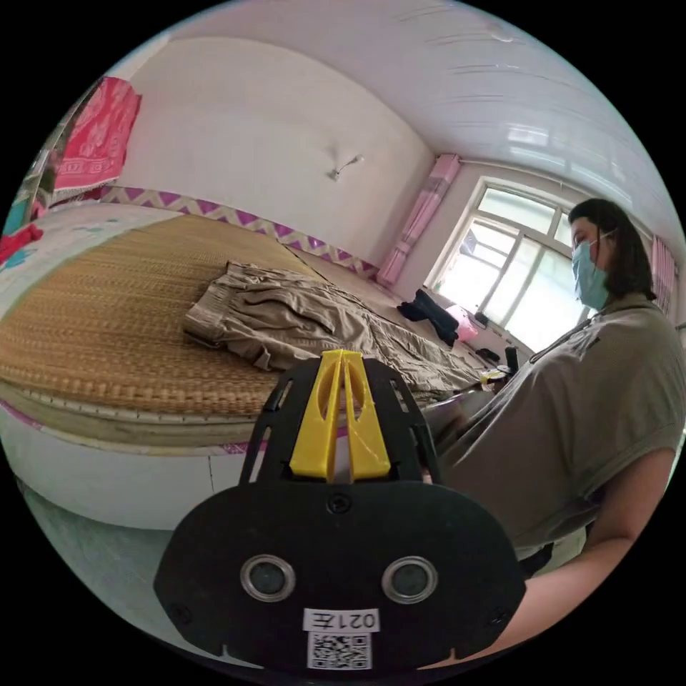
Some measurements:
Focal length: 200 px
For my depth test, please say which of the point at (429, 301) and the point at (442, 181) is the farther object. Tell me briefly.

The farther one is the point at (442, 181).

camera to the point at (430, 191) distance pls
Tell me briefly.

That's 3.00 metres.

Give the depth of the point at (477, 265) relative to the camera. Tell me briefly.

2.94 metres.

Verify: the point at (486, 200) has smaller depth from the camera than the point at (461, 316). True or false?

false

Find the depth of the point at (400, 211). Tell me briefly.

3.44 metres from the camera.

